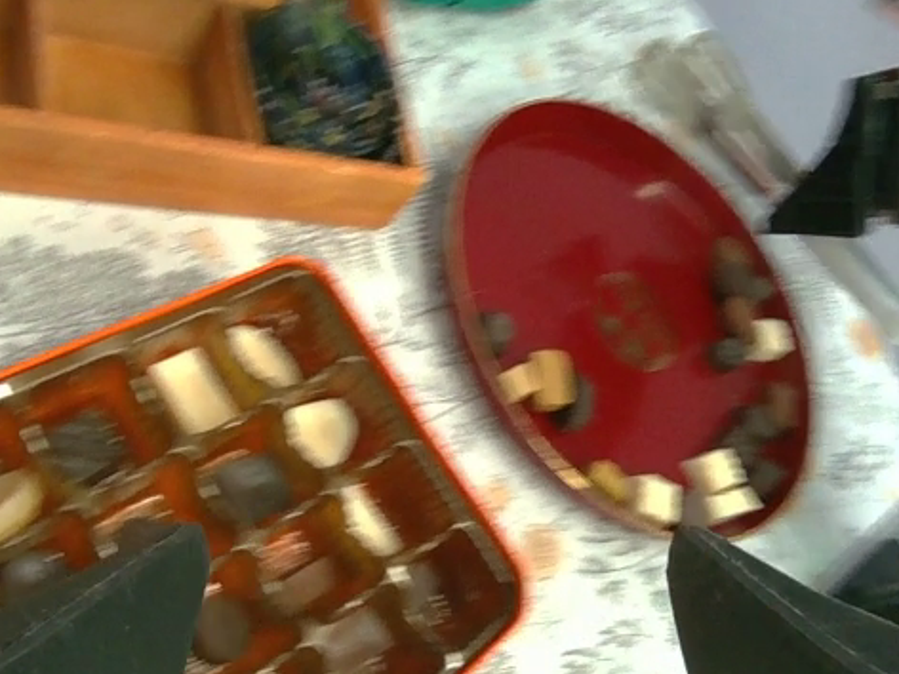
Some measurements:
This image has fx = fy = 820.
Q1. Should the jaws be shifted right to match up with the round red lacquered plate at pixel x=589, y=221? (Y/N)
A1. Y

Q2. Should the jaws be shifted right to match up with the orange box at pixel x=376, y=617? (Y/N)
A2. N

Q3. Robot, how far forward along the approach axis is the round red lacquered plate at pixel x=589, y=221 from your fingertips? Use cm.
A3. It's 37.3 cm.

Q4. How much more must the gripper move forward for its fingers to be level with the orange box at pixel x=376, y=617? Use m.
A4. Around 0.078 m to go.

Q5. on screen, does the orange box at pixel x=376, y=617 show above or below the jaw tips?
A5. In the 2D image, the orange box at pixel x=376, y=617 is below the jaw tips.

